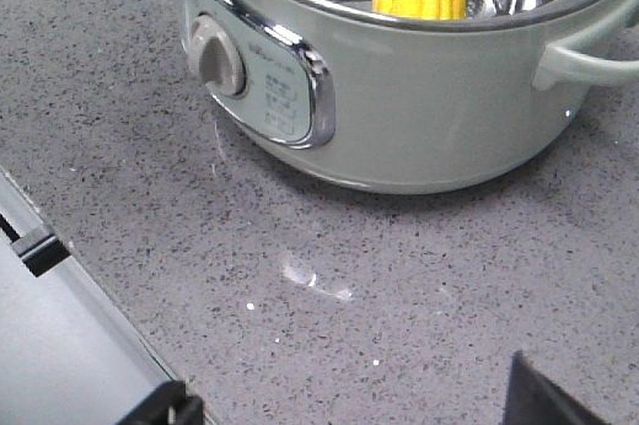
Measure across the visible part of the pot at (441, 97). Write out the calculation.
Real span ≈ 19.7 cm
Opposite edges: (204, 84), (624, 84)
Apparent span = 624 − 204 = 420 px
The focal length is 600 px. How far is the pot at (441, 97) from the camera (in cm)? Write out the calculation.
Depth = focal length × real span ÷ apparent span = 600 × 19.7 ÷ 420 = 28.1 cm
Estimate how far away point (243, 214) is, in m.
0.352
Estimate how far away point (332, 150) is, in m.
0.310
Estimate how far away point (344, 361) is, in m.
0.311
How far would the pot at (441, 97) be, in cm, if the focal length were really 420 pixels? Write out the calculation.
Depth = focal length × real span ÷ apparent span = 420 × 19.7 ÷ 420 = 19.7 cm
